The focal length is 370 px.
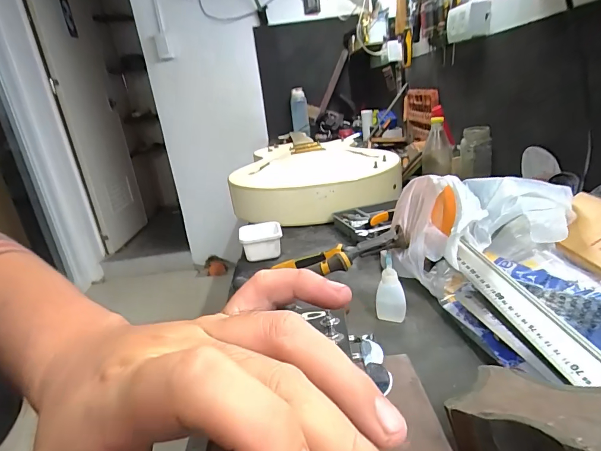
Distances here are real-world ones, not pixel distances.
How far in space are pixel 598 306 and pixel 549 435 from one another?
0.16 m

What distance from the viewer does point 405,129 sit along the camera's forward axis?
1343mm

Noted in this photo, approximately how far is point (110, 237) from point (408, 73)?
6.886ft

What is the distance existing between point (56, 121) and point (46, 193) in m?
0.45

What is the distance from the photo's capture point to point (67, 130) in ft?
7.60

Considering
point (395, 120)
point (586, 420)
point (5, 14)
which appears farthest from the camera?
point (5, 14)

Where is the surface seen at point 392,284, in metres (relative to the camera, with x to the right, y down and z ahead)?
(0.107, 0.068, 0.429)

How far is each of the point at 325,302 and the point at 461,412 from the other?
0.467ft

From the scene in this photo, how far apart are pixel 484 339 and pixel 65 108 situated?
2.66 m

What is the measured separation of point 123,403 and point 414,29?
4.060 ft

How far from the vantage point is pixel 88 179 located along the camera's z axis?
7.568 feet

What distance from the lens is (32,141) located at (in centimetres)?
226.6

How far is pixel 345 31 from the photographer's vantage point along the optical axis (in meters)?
1.75

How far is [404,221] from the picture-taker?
1.717 feet

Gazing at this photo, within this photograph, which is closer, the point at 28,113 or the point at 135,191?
the point at 28,113

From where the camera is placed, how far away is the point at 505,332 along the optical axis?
349 mm

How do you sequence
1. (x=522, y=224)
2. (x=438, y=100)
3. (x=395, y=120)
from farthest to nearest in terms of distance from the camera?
(x=395, y=120)
(x=438, y=100)
(x=522, y=224)

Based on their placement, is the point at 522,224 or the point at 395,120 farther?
the point at 395,120

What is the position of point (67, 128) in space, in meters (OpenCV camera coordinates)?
(-1.451, -0.605, 2.315)

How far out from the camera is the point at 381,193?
2.603 ft

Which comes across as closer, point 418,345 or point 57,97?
point 418,345

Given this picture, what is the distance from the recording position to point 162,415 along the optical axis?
0.355 feet

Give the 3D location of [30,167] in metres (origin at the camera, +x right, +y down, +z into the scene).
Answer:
(-1.680, -0.360, 2.313)
